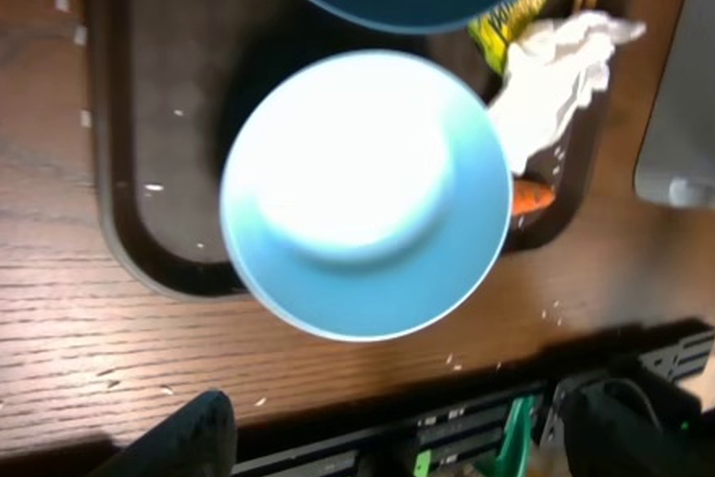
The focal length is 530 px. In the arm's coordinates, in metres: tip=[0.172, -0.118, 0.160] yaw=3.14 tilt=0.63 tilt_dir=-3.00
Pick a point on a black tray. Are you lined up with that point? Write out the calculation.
Black tray: at (205, 31)
Spot straight below the gripper: (166, 187)
Gap right in the image ≈ 0.024 m
Gap up in the image ≈ 0.062 m
Image right, in the arm's axes = (cos(yaw), sin(yaw)) = (cos(3.14), sin(3.14)) = (-1.000, 0.002)
Image up, in the arm's axes = (-sin(yaw), cos(yaw)) = (-0.002, -1.000)
Move = gap right × image right + gap up × image up = 0.024 × (-1.000, 0.002) + 0.062 × (-0.002, -1.000) = (-0.024, -0.062) m
Goal = tip + move = (0.172, -0.118) + (-0.024, -0.062) = (0.148, -0.180) m
Length of the move = √((-0.024)² + (-0.062)²) = 0.066 m
Lined up (within 0.02 m)? 0.066 ≥ 0.02, so no
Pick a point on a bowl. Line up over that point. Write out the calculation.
Bowl: at (367, 182)
Spot straight below the gripper: (166, 187)
Gap right in the image ≈ 0.085 m
Gap up in the image ≈ -0.006 m
Image right, in the arm's axes = (cos(yaw), sin(yaw)) = (cos(3.14), sin(3.14)) = (-1.000, 0.002)
Image up, in the arm's axes = (-sin(yaw), cos(yaw)) = (-0.002, -1.000)
Move = gap right × image right + gap up × image up = 0.085 × (-1.000, 0.002) + (-0.006) × (-0.002, -1.000) = (-0.085, 0.006) m
Goal = tip + move = (0.172, -0.118) + (-0.085, 0.006) = (0.087, -0.112) m
Length of the move = √((-0.085)² + 0.006²) = 0.085 m
Lined up before the move (within 0.02 m)? 0.085 ≥ 0.02, so no
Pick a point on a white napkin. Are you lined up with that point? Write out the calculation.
White napkin: at (556, 68)
Spot straight below the gripper: (166, 187)
Gap right in the image ≈ 0.215 m
Gap up in the image ≈ 0.042 m
Image right, in the arm's axes = (cos(yaw), sin(yaw)) = (cos(3.14), sin(3.14)) = (-1.000, 0.002)
Image up, in the arm's axes = (-sin(yaw), cos(yaw)) = (-0.002, -1.000)
Move = gap right × image right + gap up × image up = 0.215 × (-1.000, 0.002) + 0.042 × (-0.002, -1.000) = (-0.215, -0.042) m
Goal = tip + move = (0.172, -0.118) + (-0.215, -0.042) = (-0.043, -0.160) m
Length of the move = √((-0.215)² + (-0.042)²) = 0.219 m
Lined up (within 0.02 m)? 0.219 ≥ 0.02, so no
